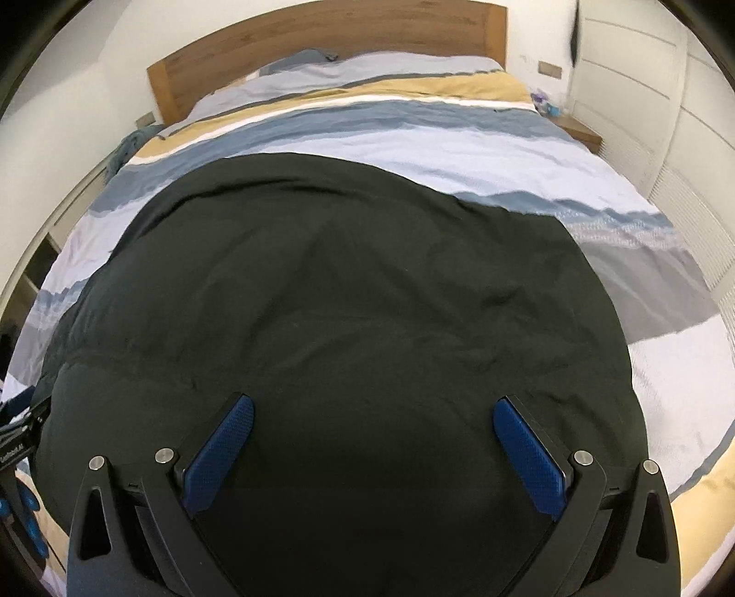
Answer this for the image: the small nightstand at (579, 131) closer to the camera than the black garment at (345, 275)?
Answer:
no
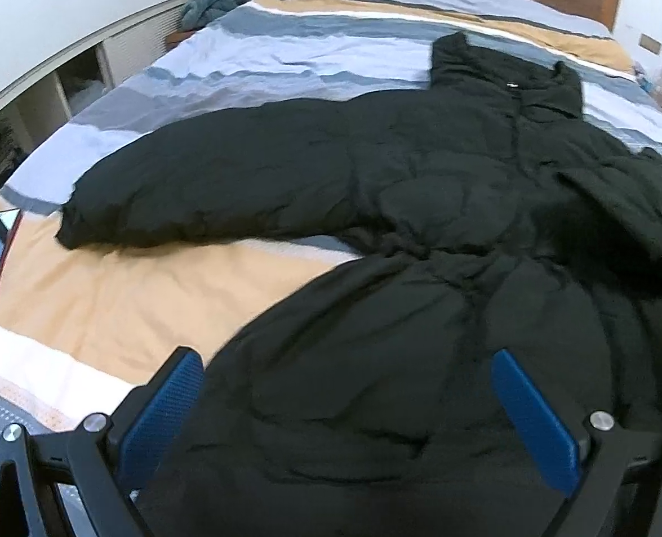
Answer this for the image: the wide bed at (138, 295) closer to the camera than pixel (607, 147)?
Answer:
yes
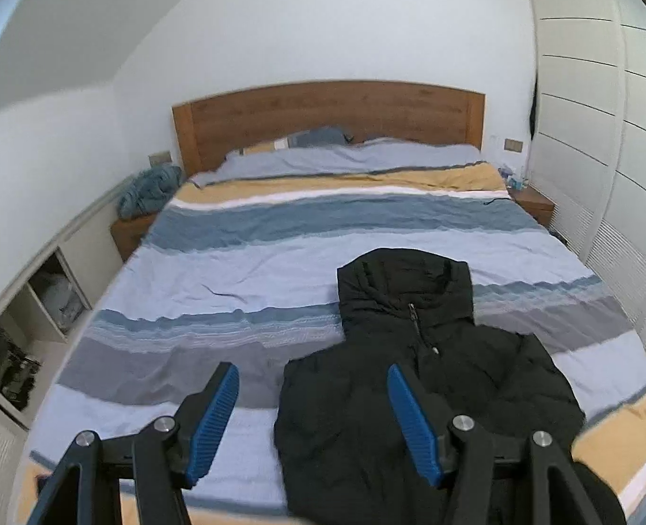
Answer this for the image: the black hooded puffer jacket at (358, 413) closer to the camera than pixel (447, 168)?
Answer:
yes
